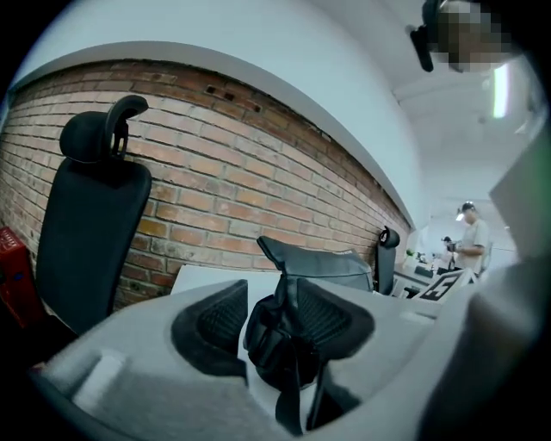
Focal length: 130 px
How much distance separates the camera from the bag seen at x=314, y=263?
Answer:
roughly 161 mm
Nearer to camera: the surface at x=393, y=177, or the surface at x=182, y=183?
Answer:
the surface at x=182, y=183
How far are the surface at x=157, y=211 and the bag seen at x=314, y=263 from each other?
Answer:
roughly 457 mm
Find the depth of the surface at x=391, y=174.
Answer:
roughly 696 mm
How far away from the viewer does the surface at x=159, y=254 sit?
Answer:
roughly 334 mm
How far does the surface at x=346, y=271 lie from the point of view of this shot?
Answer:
roughly 215 mm
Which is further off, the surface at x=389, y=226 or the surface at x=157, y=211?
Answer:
the surface at x=389, y=226
